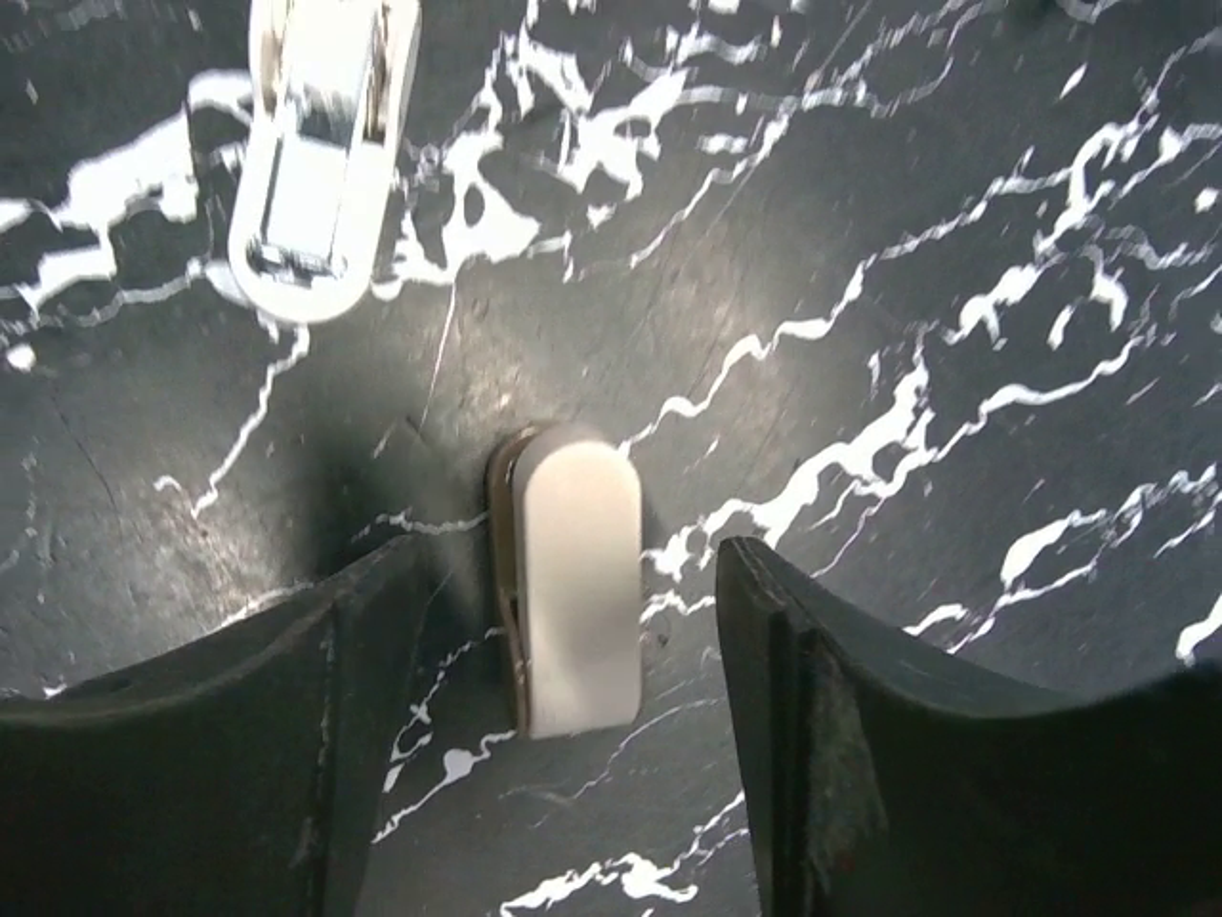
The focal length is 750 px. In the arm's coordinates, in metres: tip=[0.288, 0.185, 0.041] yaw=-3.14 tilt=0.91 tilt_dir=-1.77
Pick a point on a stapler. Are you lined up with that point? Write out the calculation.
Stapler: pixel (333, 62)
Spot straight below the gripper: (571, 550)
Offset right in the picture ≈ -0.046 m
Offset up in the picture ≈ 0.091 m
Picture right, in the arm's axes = (cos(yaw), sin(yaw)) = (cos(-3.14), sin(-3.14)) = (-1.000, -0.002)
Picture up, in the arm's axes = (-sin(yaw), cos(yaw)) = (0.002, -1.000)
Move = offset right · picture right + offset up · picture up = -0.046 · (-1.000, -0.002) + 0.091 · (0.002, -1.000) = (0.046, -0.091) m
Goal = tip + move = (0.288, 0.185) + (0.046, -0.091) = (0.334, 0.094) m
Distance to move = √(0.046² + (-0.091)²) = 0.102 m
Lined up (within 0.02 m)? 0.102 ≥ 0.02, so no
